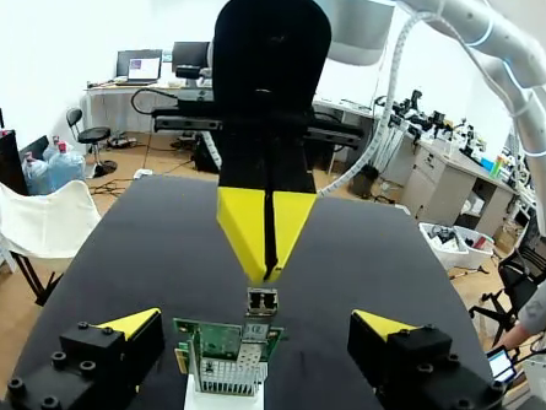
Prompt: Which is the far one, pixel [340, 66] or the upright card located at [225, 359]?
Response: Farther: pixel [340, 66]

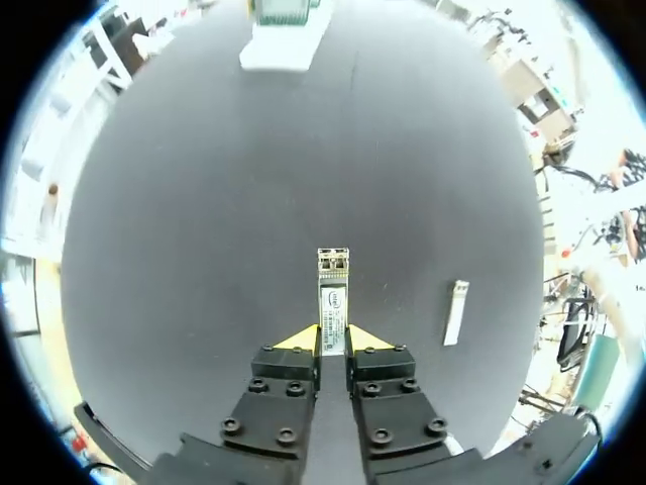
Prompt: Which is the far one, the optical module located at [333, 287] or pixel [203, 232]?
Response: Farther: pixel [203, 232]

